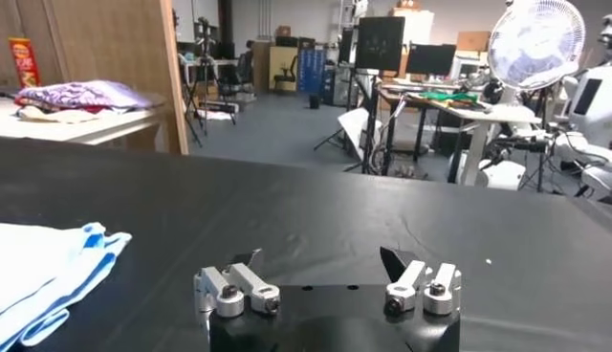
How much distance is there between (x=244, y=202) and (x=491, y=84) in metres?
2.595

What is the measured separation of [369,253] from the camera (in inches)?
14.89

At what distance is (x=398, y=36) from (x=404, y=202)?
1.728 metres

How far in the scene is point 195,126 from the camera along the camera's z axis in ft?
13.577

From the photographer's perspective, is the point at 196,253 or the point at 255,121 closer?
the point at 196,253

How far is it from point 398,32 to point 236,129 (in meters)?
2.715

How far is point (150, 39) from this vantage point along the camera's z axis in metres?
1.381

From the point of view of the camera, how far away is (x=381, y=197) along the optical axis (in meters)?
0.523

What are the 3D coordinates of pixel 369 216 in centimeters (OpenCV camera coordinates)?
(9.0, 5.2, 46.0)

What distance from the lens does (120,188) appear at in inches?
19.89

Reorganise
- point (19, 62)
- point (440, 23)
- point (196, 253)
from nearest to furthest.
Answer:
point (196, 253)
point (19, 62)
point (440, 23)

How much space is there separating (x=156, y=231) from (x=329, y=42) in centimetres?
724.2

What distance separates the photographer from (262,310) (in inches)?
5.74

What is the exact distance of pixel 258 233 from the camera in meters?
0.407

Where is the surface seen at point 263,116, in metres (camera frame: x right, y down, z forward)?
(-0.705, -1.027, 5.009)

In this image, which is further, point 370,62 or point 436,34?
point 436,34

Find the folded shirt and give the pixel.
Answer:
(48,272)

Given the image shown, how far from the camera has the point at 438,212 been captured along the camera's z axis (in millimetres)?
482
